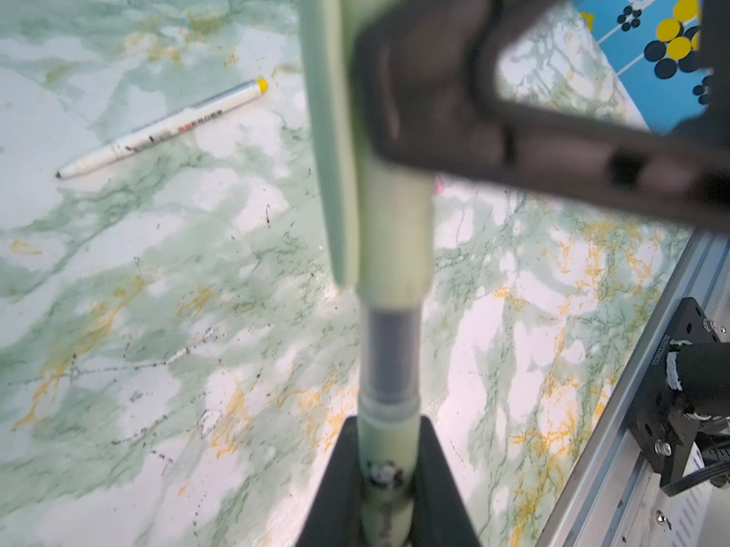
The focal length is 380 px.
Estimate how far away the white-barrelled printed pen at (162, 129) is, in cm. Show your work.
Physical size ≈ 13.0 cm
Edges: (57, 177), (267, 83)
Apparent size = sqrt((267 - 57)^2 + (177 - 83)^2) = 230 px
Depth = focal length * physical size / apparent size = 380 * 13.0 / 230 = 21.5 cm
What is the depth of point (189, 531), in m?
0.18
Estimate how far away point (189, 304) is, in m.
0.21
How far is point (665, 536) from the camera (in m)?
0.32
